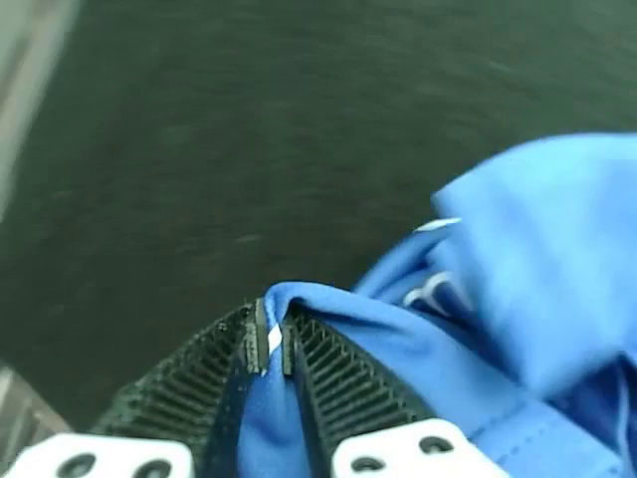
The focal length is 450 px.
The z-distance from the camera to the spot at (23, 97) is 30.5 cm.
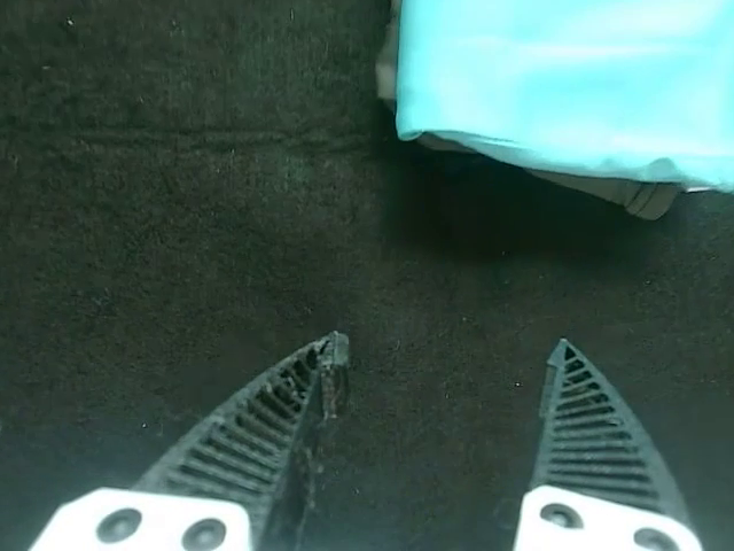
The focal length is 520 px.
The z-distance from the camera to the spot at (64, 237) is 23.6 cm.
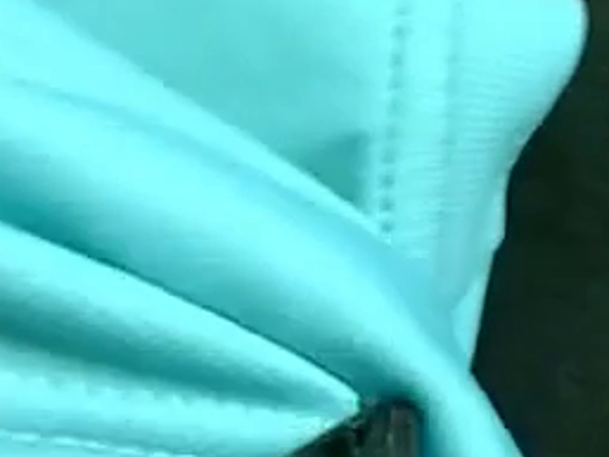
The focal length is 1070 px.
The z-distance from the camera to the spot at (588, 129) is 16.4 cm.
